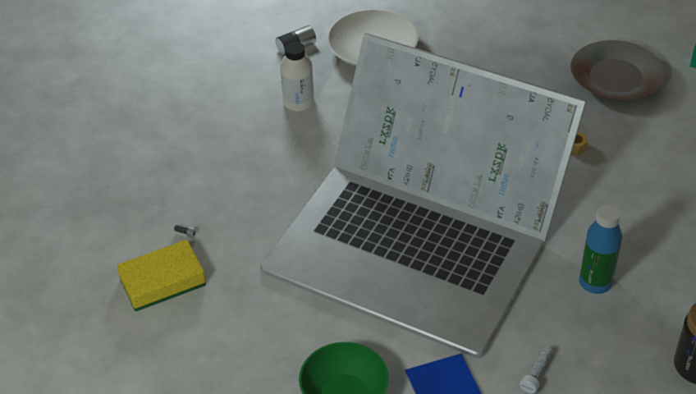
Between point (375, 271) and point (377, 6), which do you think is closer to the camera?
point (375, 271)

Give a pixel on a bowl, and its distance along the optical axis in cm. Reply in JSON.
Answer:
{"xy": [372, 22], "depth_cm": 204.4}

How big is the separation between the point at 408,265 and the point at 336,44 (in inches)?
19.56

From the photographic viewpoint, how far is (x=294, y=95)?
1.891 meters

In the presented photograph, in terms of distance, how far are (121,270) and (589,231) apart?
2.082ft

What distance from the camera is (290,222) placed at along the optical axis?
1.744m

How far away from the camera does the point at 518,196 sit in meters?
1.695

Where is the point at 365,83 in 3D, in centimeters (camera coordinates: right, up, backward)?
(2.6, 16.6, -175.7)

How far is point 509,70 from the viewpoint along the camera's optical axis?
6.469 feet

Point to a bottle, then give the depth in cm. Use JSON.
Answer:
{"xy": [296, 78], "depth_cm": 186.5}

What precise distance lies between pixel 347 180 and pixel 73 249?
0.409m

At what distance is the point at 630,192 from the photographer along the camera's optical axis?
5.810 ft

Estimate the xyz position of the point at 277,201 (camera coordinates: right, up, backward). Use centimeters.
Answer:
(-10.5, -0.7, -177.5)

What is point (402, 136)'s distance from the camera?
175.0 centimetres

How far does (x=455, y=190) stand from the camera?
1.733 meters

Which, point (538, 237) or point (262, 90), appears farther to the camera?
point (262, 90)

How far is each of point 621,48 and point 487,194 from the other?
44.1cm

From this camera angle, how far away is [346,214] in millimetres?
1735
